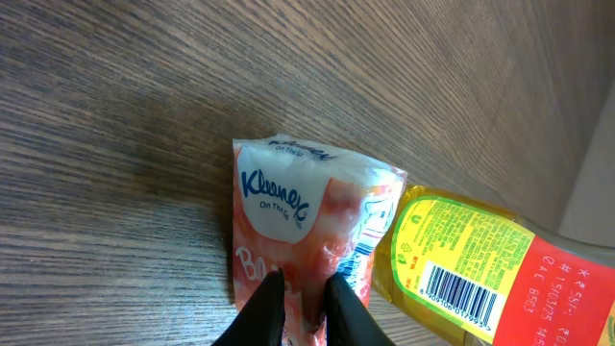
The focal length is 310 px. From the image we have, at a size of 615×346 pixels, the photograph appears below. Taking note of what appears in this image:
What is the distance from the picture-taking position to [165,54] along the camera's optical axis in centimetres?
9.2

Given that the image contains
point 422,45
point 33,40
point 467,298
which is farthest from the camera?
point 422,45

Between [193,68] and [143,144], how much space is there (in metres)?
0.028

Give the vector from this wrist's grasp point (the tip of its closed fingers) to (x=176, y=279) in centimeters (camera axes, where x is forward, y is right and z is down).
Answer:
(1.5, -4.5, 0.3)

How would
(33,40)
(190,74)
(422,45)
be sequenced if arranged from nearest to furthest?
(33,40), (190,74), (422,45)

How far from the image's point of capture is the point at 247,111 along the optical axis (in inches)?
4.44

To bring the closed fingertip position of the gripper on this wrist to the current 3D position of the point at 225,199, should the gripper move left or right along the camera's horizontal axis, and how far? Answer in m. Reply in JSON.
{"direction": "left", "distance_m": 0.029}

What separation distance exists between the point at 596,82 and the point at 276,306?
2.109ft

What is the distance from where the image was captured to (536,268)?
0.112 m

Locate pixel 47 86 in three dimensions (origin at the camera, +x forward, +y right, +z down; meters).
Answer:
(0.077, -0.064, -0.021)

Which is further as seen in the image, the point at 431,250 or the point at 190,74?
the point at 431,250

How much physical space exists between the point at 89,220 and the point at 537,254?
0.151 metres

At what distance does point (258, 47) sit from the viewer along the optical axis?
0.360 feet

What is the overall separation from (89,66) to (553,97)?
44.8 cm

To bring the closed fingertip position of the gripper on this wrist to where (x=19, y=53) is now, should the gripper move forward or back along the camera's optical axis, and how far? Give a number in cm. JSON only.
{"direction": "back", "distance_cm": 2.3}

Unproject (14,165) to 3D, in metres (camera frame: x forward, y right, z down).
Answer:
(0.076, -0.071, -0.002)

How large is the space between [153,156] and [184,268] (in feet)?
0.140

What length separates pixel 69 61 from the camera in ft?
0.256

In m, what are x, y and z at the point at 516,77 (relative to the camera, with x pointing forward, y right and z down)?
(0.271, 0.187, -0.083)

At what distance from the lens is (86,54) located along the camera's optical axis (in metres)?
0.080

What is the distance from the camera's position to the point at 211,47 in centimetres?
10.0

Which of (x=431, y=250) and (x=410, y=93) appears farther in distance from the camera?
(x=410, y=93)

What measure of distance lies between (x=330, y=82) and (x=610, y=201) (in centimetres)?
70.5

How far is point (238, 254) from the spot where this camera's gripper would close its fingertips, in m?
0.029

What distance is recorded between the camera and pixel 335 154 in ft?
0.298

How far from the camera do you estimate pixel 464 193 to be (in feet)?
0.839

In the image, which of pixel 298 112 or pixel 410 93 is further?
pixel 410 93
